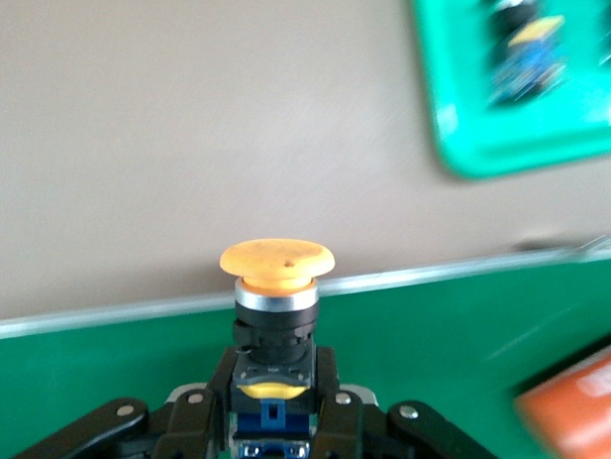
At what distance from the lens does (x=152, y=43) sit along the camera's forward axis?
0.26m

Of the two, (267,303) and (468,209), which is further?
(468,209)

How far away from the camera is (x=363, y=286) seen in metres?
0.21

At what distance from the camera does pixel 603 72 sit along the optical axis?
10.94 inches

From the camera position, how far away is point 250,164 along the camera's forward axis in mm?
272

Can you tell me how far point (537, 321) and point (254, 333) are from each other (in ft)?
0.56

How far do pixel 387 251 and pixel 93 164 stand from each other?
218 millimetres

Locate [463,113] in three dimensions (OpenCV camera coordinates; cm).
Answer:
(11.4, -8.3, 27.4)

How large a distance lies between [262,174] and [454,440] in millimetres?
211

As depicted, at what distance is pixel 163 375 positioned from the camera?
0.20 m

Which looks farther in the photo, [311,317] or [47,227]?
[47,227]

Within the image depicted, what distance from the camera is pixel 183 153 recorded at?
0.27 m

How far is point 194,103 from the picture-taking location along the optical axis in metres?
0.27

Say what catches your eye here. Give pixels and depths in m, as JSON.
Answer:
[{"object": "button", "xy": [277, 286], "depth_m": 0.129}]

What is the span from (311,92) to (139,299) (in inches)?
7.58

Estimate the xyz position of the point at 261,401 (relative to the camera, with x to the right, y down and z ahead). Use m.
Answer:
(-0.014, 0.055, 0.123)

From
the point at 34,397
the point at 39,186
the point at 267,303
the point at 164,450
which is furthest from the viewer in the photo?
the point at 39,186

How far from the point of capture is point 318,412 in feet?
0.40
